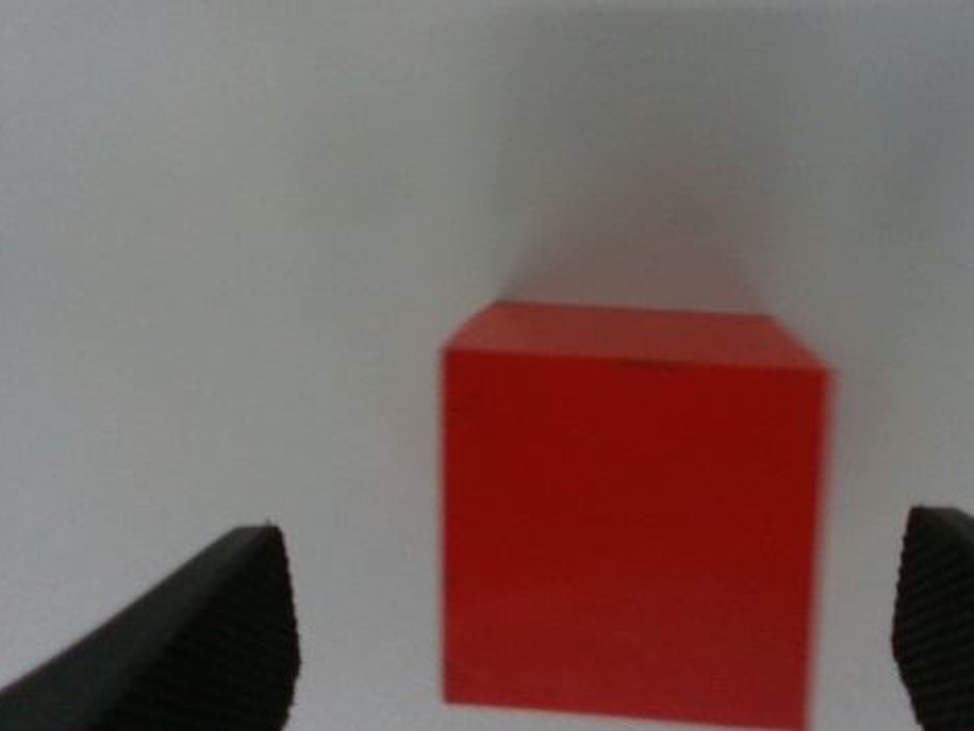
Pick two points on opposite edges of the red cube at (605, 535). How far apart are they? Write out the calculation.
True size ≈ 5.3 cm
Opposite edges: (445, 526), (817, 549)
Size in the image = √((817 - 445)² + (549 - 526)²) = 373 px
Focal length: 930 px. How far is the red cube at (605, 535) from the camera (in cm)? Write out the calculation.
Depth = focal length · true size / size in the image = 930 · 5.3 / 373 = 13.2 cm
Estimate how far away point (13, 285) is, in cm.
16.5
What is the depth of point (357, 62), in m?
0.154
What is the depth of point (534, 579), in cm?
13.0
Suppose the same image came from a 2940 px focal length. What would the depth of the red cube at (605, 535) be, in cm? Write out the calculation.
Depth = focal length · true size / size in the image = 2940 · 5.3 / 373 = 41.8 cm
